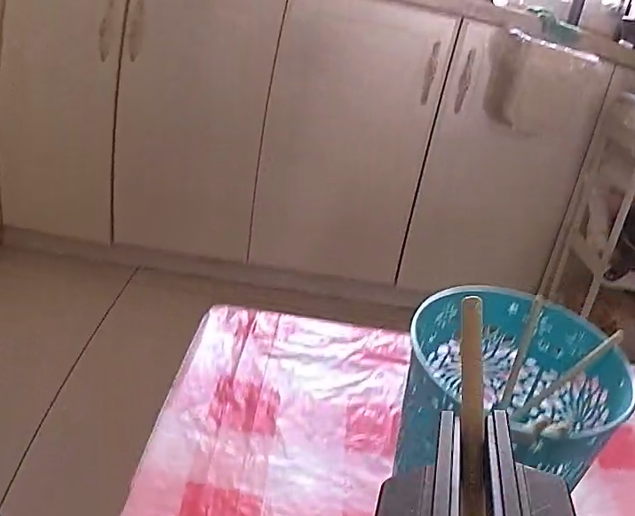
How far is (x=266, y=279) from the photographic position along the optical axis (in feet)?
4.574

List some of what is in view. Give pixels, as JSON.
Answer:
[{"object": "teal cut-out basket", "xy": [583, 424]}, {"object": "long wooden chopstick", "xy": [470, 361]}]

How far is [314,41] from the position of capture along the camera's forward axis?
111.7cm

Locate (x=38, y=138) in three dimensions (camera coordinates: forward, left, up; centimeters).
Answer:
(125.7, 73.6, 30.5)

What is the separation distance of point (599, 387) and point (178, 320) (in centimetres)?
109.2

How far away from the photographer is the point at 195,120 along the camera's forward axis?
1.216 m

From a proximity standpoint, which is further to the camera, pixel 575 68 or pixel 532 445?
pixel 575 68

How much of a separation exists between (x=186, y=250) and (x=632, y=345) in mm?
1099

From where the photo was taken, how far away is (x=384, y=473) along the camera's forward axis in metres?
0.386

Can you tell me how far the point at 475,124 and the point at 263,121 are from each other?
475 millimetres

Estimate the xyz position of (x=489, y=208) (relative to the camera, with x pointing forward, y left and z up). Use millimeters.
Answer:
(1245, -404, 121)

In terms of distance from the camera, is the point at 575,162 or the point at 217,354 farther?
the point at 575,162

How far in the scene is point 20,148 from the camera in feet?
4.170

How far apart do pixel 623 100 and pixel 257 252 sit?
3.035 feet

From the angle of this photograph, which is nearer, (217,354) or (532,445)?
(532,445)

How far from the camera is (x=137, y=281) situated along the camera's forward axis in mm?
1364

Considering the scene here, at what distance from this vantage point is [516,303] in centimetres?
33.2

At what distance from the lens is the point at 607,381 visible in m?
0.281
